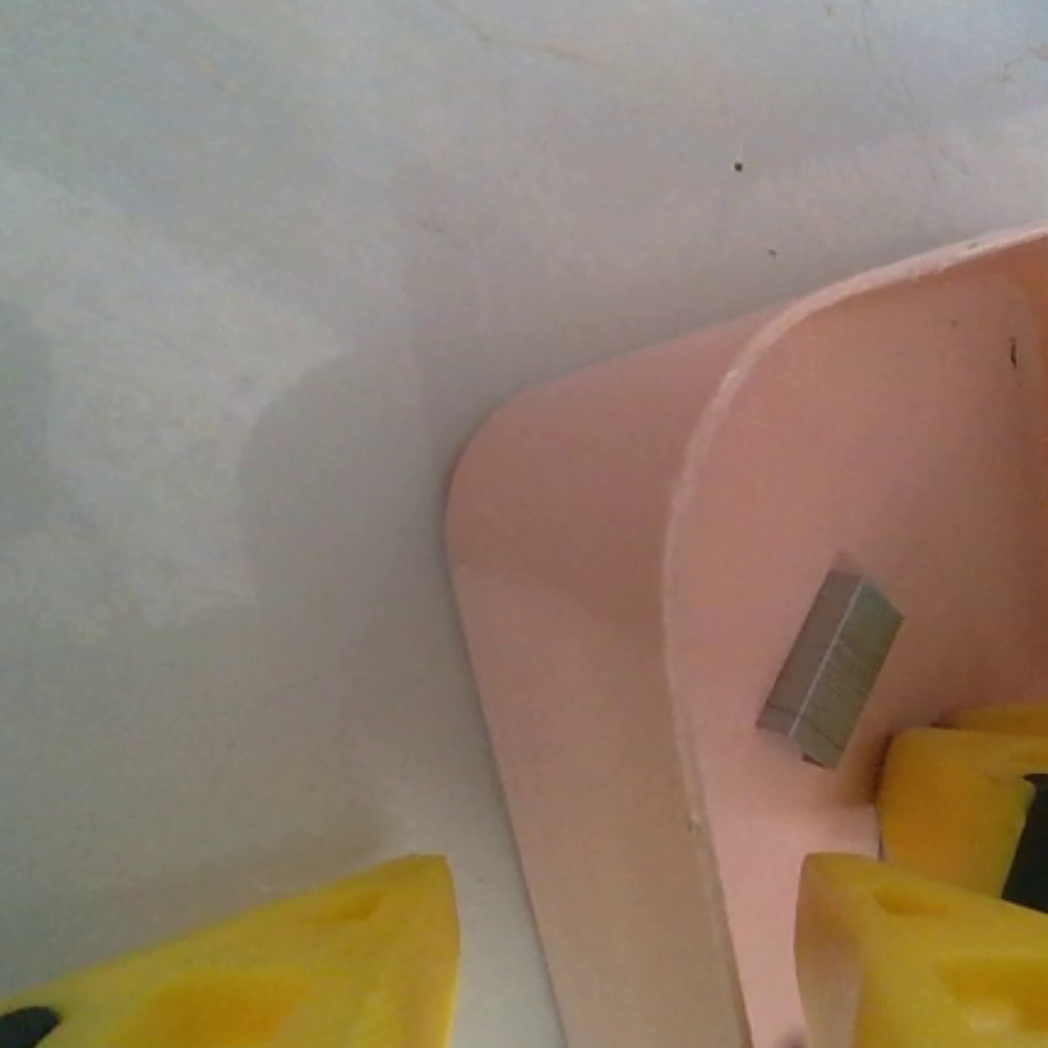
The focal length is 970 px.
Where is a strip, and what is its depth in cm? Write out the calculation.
Pixel: (831, 672)
Edge pixels: (796, 746), (870, 583)
Apparent size = √((870 − 796)² + (746 − 583)²) = 179 px
Real size ≈ 2.5 cm
Depth = focal length × real size / apparent size = 970 × 2.5 / 179 = 13.5 cm
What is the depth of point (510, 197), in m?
0.100
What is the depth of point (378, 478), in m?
0.094
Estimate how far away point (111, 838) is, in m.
0.083
